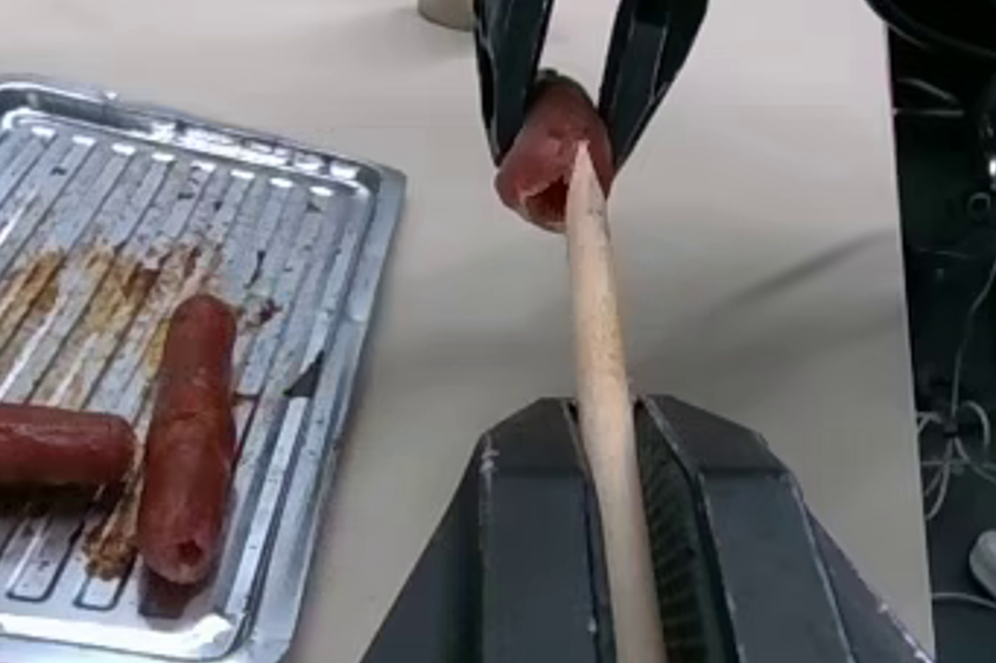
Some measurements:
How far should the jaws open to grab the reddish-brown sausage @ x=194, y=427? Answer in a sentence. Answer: Measured across, the reddish-brown sausage @ x=194, y=427 comes to 1.7 centimetres.
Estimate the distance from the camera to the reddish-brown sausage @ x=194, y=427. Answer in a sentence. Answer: The distance between the lens and the reddish-brown sausage @ x=194, y=427 is 23.2 centimetres.
